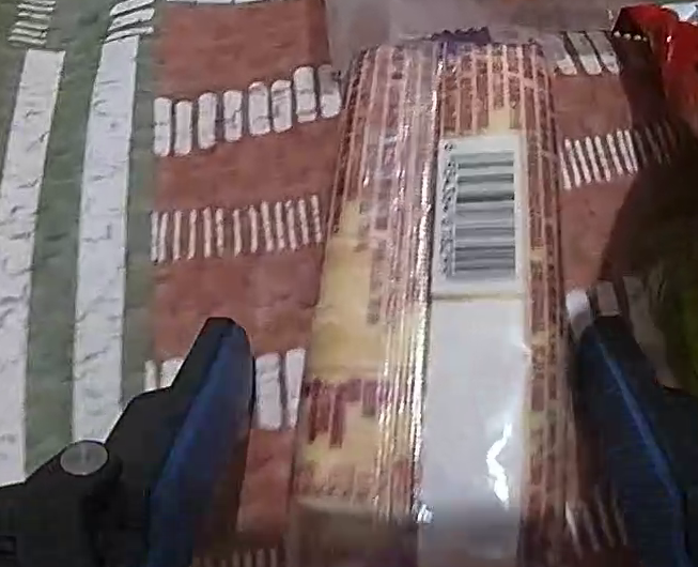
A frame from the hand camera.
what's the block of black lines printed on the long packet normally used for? scanning at a checkout
Pick the farther one: pixel <330, 451> or pixel <696, 182>. Answer in a sentence. Pixel <696, 182>, it's more distant.
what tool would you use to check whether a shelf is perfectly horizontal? a spirit level
How far from the camera would you say the long biscuit pack at <448, 295> is? Tell me briefly. Roughly 107 mm from the viewpoint.
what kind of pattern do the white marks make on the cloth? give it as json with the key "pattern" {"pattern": "stripes"}
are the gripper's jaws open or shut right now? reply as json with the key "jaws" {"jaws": "open"}
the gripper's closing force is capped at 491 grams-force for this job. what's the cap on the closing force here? the closing force is capped at 491 grams-force.
